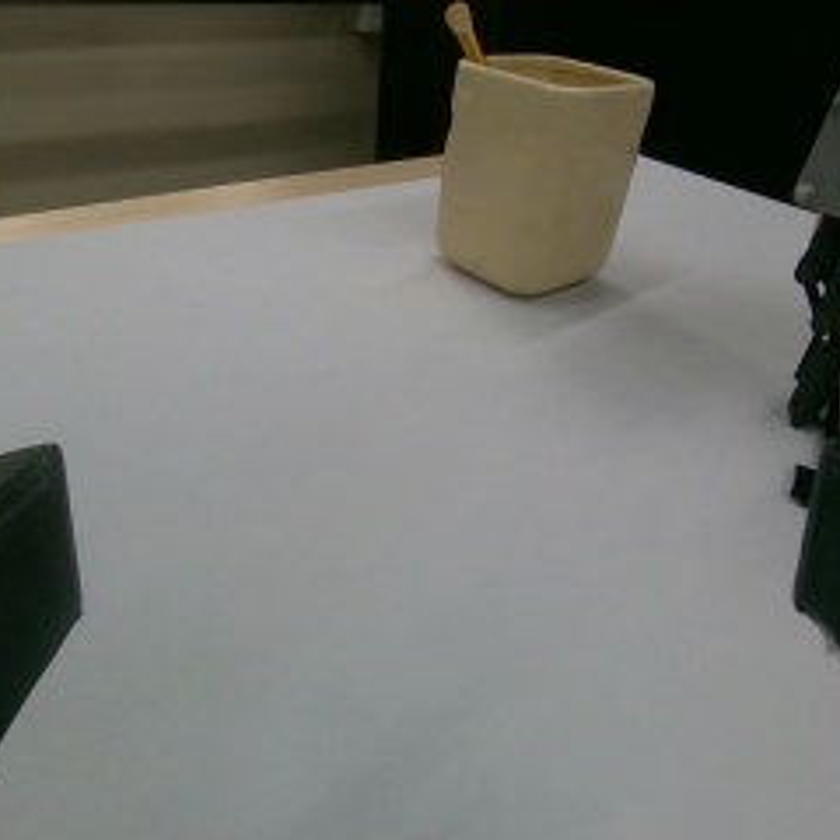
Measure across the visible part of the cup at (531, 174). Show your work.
Real span ~ 9.7 cm
Opposite edges: (447, 153), (623, 197)
Apparent span = sqrt((623 - 447)**2 + (197 - 153)**2) = 181 px
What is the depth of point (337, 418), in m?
0.308
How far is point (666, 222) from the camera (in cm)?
55.3
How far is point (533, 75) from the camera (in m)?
0.426
